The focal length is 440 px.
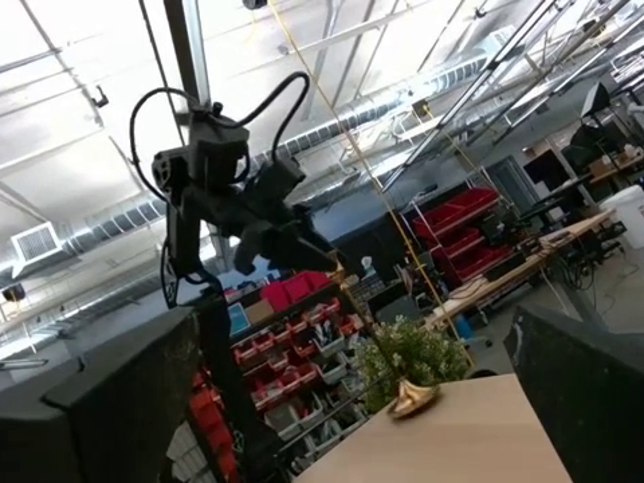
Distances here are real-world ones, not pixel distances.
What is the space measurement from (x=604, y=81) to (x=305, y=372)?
487.1 centimetres

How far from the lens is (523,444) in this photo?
29.2cm

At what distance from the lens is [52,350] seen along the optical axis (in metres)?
4.427

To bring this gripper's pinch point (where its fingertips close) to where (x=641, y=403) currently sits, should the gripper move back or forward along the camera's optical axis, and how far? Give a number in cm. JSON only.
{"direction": "back", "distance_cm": 4.1}

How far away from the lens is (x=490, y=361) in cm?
355.0

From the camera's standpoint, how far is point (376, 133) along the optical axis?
457.2 centimetres

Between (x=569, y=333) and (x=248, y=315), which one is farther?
(x=248, y=315)

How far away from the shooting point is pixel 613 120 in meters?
5.035

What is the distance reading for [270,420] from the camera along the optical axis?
238.9 centimetres

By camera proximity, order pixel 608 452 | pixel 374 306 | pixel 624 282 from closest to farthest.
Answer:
pixel 608 452 → pixel 374 306 → pixel 624 282

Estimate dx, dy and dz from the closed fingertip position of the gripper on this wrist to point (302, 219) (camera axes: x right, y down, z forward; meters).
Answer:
(-0.032, -0.047, 0.432)

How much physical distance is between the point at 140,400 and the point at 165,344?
13mm

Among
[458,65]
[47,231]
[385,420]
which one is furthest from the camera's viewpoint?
[458,65]

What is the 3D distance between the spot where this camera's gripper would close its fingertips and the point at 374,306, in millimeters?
2391

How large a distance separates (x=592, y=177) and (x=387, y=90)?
274.7cm

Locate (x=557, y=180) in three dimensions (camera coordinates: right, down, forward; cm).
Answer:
(265.3, -68.9, 497.9)

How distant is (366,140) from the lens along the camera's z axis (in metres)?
4.578

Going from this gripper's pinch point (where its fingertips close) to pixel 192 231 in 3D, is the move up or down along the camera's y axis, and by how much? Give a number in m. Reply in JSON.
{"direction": "up", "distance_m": 0.034}

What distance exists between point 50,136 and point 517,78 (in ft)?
14.964

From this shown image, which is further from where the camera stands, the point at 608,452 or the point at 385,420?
the point at 385,420

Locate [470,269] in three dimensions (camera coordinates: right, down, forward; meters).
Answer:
(1.639, 0.305, 4.876)

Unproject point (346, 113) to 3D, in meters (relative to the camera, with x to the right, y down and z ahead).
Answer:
(0.220, -1.153, 3.942)

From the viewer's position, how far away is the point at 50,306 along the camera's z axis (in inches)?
161.61

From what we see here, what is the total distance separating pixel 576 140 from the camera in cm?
509.4

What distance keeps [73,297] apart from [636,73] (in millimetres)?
6460

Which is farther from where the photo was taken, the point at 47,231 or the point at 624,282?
the point at 624,282

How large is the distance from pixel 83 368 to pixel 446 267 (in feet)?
16.575
